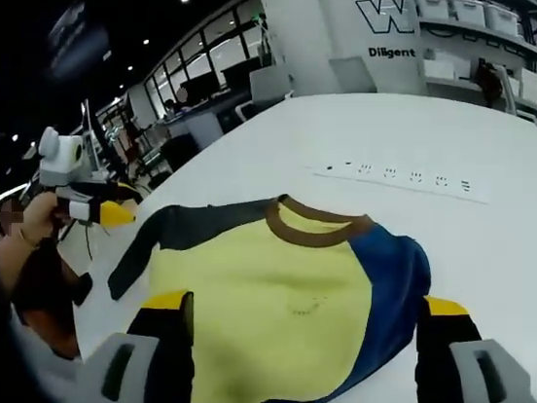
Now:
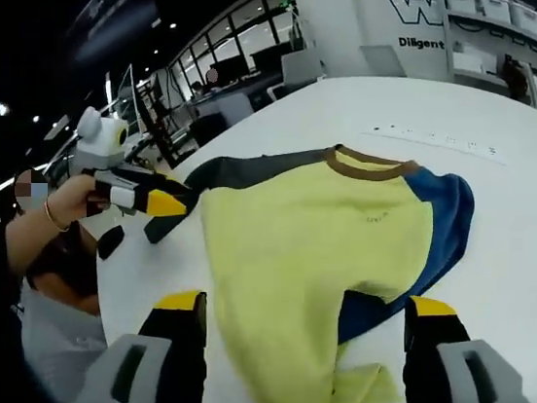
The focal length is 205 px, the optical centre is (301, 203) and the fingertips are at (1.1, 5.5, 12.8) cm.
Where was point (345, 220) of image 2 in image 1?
[280, 303]
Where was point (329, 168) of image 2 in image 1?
[268, 230]
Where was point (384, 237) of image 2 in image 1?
[315, 329]
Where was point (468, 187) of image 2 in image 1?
[425, 258]
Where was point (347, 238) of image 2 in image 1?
[278, 327]
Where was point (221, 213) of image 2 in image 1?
[166, 279]
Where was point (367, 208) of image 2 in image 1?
[305, 287]
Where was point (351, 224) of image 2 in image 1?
[286, 309]
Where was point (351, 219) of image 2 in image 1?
[287, 302]
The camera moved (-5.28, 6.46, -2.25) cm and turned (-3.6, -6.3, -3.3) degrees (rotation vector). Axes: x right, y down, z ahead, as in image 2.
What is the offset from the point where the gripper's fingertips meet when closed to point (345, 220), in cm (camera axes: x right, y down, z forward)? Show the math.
In image 1: (280, 303)
Lens distortion: too large to triangulate
Depth by eye ≈ 20.8 cm
Right of the camera = (x − centre x) × depth / focal length = (345 − 301) × 20.8 / 205 = 4.5 cm
Down from the camera = (y − centre y) × depth / focal length = (220 − 203) × 20.8 / 205 = 1.7 cm
From the fingertips = (right, down, depth) − fingertips = (4.5, 1.7, 20.8) − (1.1, 5.5, 12.8) = (3.4, -3.8, 8.0) cm
Is that point where the fingertips would close? no
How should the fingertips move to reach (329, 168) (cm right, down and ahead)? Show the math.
In image 1: (268, 230)
Lens distortion: small
Corrected for the turn = (268, 230) rotated by (3.6, 6.3, 3.3) degrees = (290, 215)
Shift in y = 215 − 168 = 47 px
Pixels from centre = 215 − 203 = 12 px
Depth = (focal length × move down − pixels from centre × move ahead) / shift = (205 × 6.46 − 12 × (-2.25)) / 47 = (1324.3 − (-27)) / 47 = 1351.3 / 47 = 28.8 cm
Right of the camera = (x − centre x) × depth / focal length = (329 − 301) × 28.8 / 205 = 3.9 cm
Down from the camera = (y − centre y) × depth / focal length = (168 − 203) × 28.8 / 205 = -4.9 cm
From the fingertips = (right, down, depth) − fingertips = (3.9, -4.9, 28.8) − (1.1, 5.5, 12.8) = (2.8, -10.4, 16.0) cm
Is that point where the fingertips would close? no
